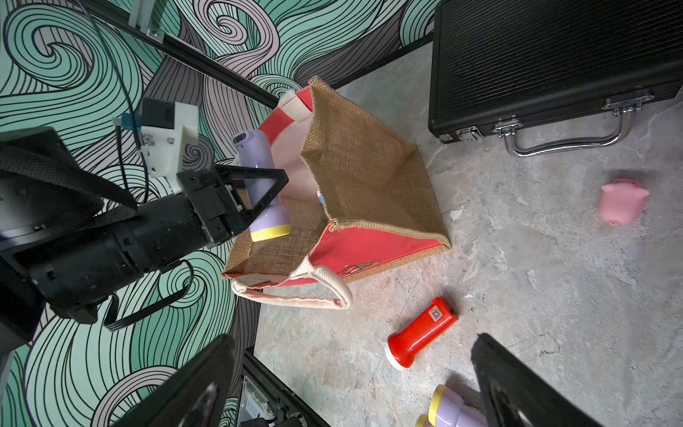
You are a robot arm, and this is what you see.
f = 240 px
When handing tools across in bottom-to-top image order, which of the red flashlight or the soft woven off-white handle passes over first?
=> The red flashlight
If the gripper traveled in a straight line from the camera to each object, which trip would be shorter, the soft woven off-white handle or the red flashlight?
=> The soft woven off-white handle
